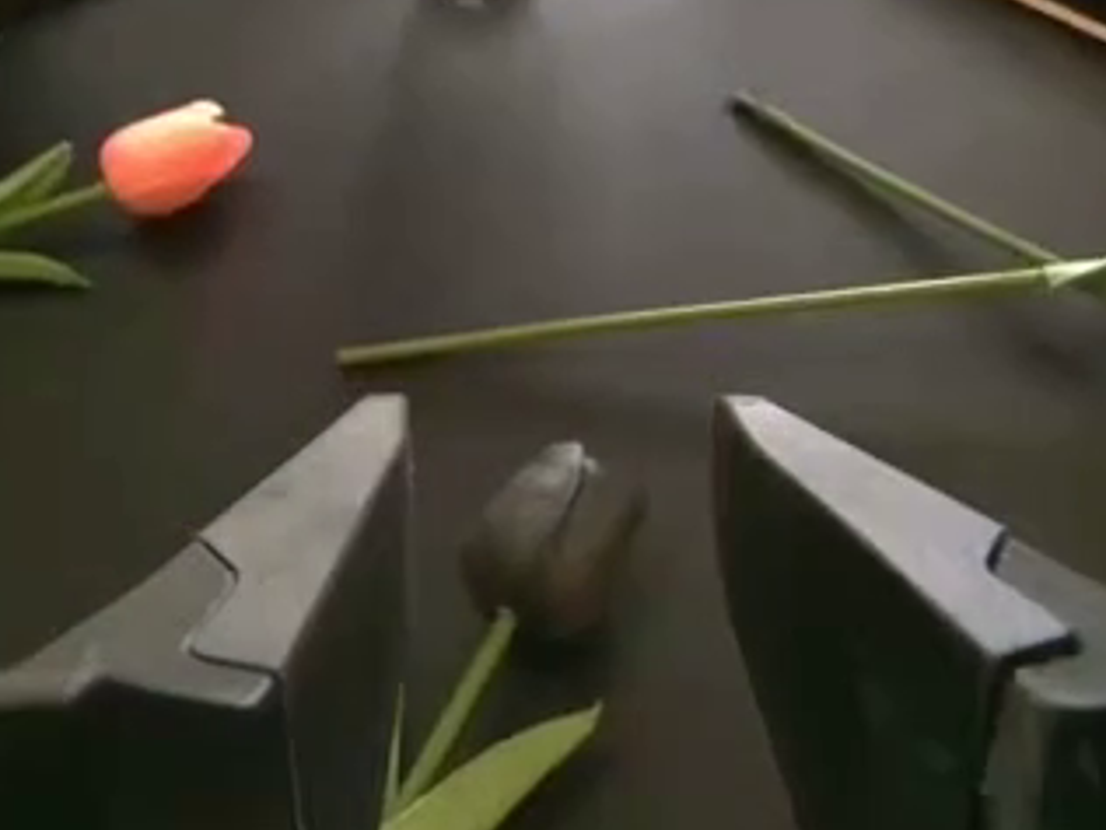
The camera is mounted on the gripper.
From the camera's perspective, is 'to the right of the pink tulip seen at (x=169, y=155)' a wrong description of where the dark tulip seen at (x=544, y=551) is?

No

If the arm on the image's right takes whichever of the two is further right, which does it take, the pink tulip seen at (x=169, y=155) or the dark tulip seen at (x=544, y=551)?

The dark tulip

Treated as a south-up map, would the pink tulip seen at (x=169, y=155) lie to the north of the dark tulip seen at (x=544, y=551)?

No

